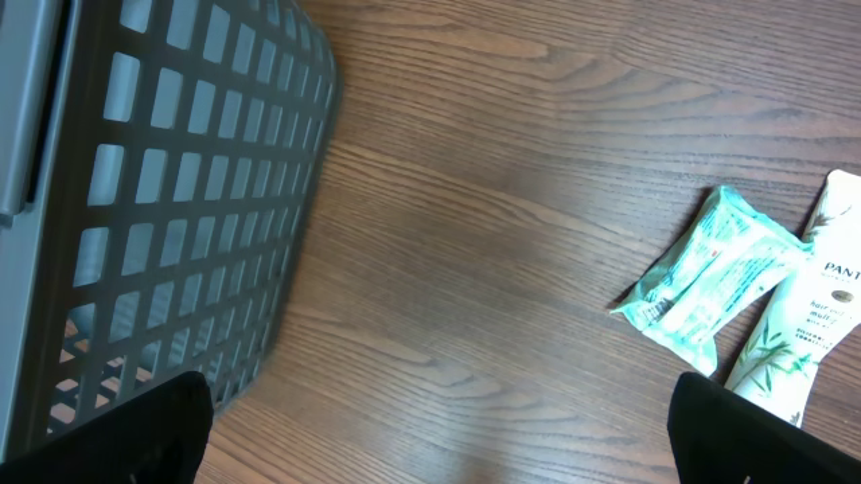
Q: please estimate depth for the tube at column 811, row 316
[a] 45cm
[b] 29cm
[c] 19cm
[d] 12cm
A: b
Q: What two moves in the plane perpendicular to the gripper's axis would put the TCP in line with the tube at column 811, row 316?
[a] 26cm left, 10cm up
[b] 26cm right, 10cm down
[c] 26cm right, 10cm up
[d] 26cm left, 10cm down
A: b
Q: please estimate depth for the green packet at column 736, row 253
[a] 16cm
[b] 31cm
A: b
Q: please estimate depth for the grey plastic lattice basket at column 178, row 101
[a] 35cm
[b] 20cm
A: b
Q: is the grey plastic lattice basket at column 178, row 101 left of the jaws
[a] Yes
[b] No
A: a
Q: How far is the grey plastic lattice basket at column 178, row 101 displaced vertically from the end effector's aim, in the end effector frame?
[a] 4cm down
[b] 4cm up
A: b
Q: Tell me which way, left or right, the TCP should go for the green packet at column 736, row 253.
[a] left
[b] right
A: b
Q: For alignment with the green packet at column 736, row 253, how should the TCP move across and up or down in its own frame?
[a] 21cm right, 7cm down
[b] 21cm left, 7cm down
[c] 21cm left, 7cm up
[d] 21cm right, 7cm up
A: a
